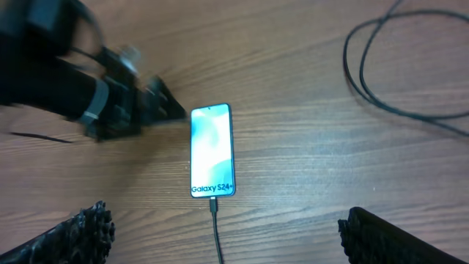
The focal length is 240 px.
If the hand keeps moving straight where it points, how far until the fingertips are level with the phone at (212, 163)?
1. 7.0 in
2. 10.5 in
2
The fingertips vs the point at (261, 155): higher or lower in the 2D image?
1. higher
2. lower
2
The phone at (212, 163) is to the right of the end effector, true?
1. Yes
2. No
2
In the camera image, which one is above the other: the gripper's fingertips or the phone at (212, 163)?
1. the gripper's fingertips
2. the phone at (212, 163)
2
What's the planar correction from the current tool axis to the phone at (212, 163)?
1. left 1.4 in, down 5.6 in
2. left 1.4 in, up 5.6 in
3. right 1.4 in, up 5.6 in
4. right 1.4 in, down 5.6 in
1
